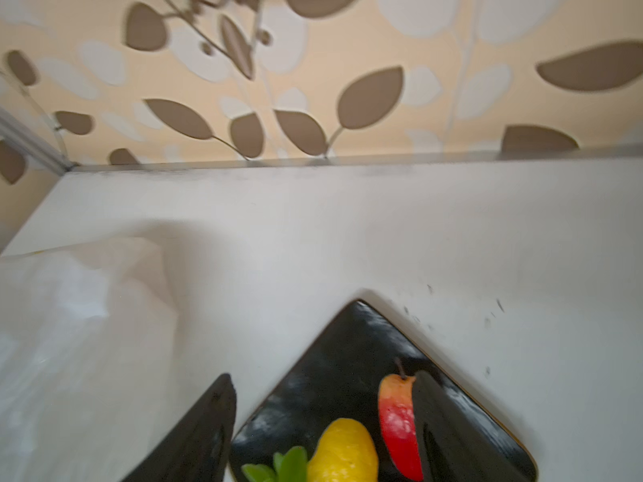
From the tips of the fingers, how far is it to the yellow lemon located at (345, 455)? Report lengths in centimetres. Answer in a sentence.
The yellow lemon located at (345, 455) is located 16.9 cm from the end effector's fingertips.

how far away is the dark tray located at (329, 376) from the camera in this shot
Report lengths in centimetres. Answer in a sentence.
The distance between the lens and the dark tray located at (329, 376) is 28.4 cm.

How far should the end effector advance along its axis to be level with the red peach located at (398, 426)? Report lengths in centimetres. Answer in a sentence.
Along where the gripper points, the separation between its tips and the red peach located at (398, 426) is 6.8 cm.

Determine the left-right offset of the red peach located at (398, 426) from the fingertips. Report lengths in centimetres. Answer in a sentence.
The side-to-side move that centers the gripper on the red peach located at (398, 426) is 6.3 cm to the right.

How far to the left or right of where the gripper is pointing is the dark tray located at (329, 376)? Report lengths in centimetres. Answer in a sentence.
Measured left/right from the fingertips, the dark tray located at (329, 376) sits 1.0 cm to the right.

On the wrist camera, does the arm need to shift up or down to be pointed dead at the red peach located at (398, 426)? Answer in a sentence.
For the jaws to point directly at the red peach located at (398, 426), the camera frame direction is down.

